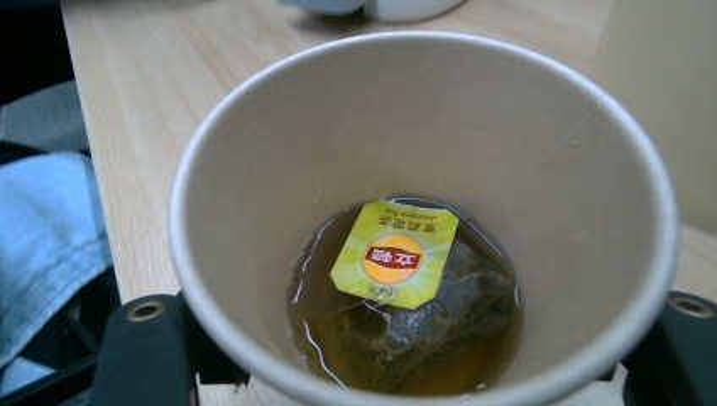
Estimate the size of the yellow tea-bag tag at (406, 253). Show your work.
True size: about 2.2 cm
Edges: (349, 236), (443, 265)
Size in the image = sqrt((443 - 349)^2 + (265 - 236)^2) = 98 px
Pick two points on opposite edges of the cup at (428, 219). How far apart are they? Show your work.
True size: about 6.3 cm
Edges: (169, 219), (677, 219)
Size in the image = 677 - 169 = 508 px
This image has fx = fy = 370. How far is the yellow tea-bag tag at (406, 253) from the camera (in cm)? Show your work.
Depth = focal length * true size / size in the image = 370 * 2.2 / 98 = 8.3 cm
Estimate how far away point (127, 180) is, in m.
0.19
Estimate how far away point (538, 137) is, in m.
0.06
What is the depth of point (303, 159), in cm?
7.5
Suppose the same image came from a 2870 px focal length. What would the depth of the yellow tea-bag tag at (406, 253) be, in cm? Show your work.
Depth = focal length * true size / size in the image = 2870 * 2.2 / 98 = 64.4 cm
